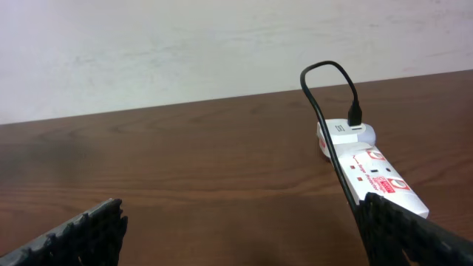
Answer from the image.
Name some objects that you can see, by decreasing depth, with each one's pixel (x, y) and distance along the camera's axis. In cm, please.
black USB cable: [355, 113]; 32.5 cm
white power strip: [366, 170]; 30.0 cm

